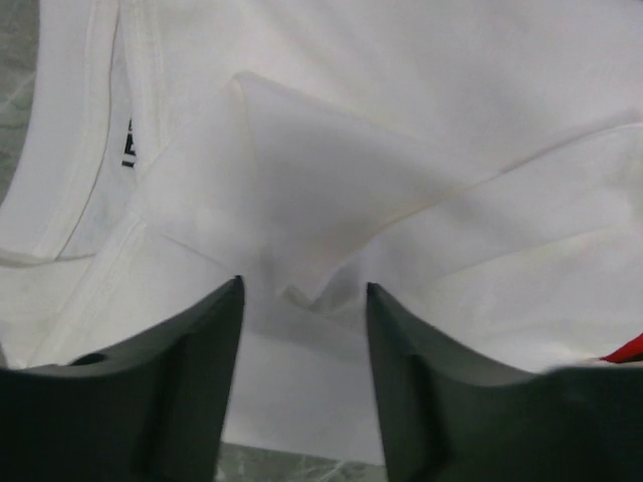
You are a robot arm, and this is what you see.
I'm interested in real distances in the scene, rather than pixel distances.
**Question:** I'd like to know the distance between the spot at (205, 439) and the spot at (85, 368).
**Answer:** about 4.3cm

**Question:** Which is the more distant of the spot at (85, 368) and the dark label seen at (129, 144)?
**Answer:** the dark label seen at (129, 144)

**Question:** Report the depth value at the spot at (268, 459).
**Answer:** about 21.5cm

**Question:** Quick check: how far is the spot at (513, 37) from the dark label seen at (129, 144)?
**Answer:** about 16.9cm

